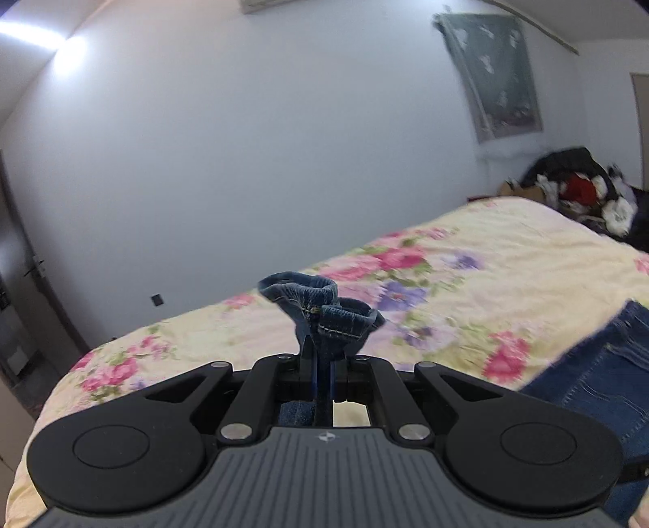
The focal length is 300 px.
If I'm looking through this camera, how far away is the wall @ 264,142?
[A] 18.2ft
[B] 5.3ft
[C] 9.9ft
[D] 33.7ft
[B] 5.3ft

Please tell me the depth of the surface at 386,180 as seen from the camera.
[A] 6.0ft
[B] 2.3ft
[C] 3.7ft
[A] 6.0ft

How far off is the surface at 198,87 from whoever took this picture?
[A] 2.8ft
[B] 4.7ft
[B] 4.7ft

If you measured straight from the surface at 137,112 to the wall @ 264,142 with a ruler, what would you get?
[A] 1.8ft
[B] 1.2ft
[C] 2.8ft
[C] 2.8ft

